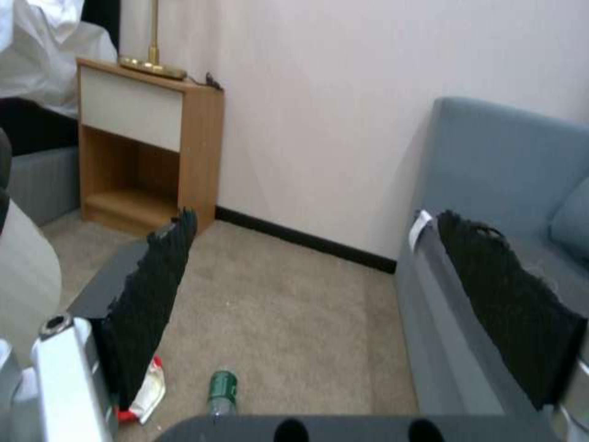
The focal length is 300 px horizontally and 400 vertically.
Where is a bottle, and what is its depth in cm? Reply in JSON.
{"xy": [222, 390], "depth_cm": 58.5}
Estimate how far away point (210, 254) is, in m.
1.105
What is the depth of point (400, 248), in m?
1.224
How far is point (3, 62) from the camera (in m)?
0.767
